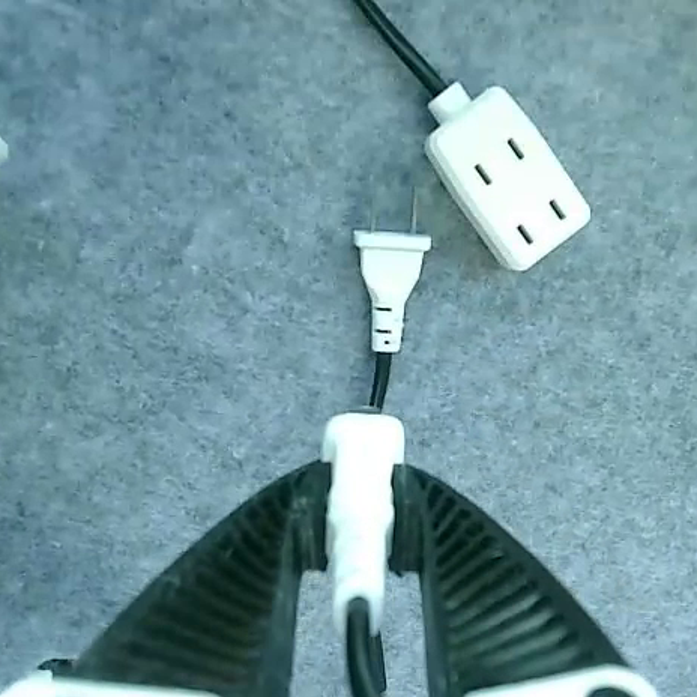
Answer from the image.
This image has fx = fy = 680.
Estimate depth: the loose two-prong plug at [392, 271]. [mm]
Somewhere near 214 millimetres.
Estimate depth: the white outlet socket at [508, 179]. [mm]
Somewhere near 202 millimetres.
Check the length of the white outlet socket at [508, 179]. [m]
It measures roughly 0.057 metres.
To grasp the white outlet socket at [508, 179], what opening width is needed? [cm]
Somewhere near 3.1 centimetres.
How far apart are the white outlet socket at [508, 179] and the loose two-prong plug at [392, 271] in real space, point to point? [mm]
~45 millimetres
